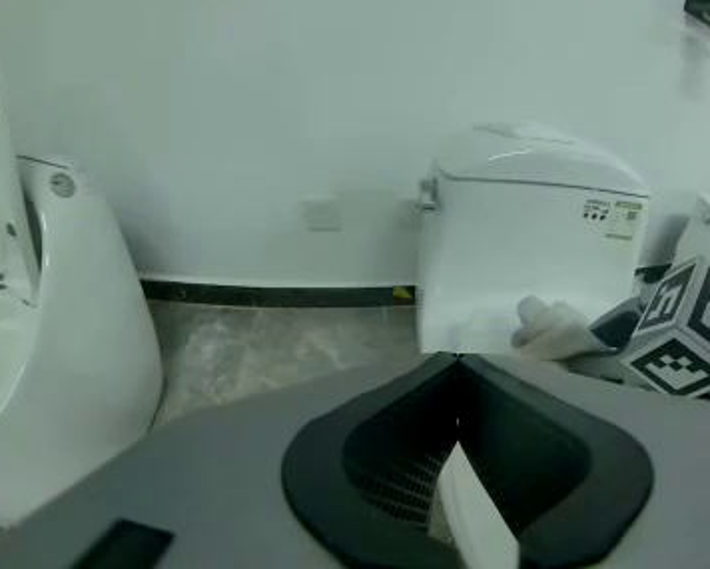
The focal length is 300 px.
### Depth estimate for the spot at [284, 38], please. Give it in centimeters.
51.6 cm.

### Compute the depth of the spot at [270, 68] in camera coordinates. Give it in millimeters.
564 mm.

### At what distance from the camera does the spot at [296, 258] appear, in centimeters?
92.9 cm.

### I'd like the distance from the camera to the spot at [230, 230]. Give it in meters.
0.877 m.

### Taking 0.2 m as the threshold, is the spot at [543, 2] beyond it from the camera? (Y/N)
Y.

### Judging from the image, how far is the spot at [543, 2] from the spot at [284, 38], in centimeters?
58.1 cm.

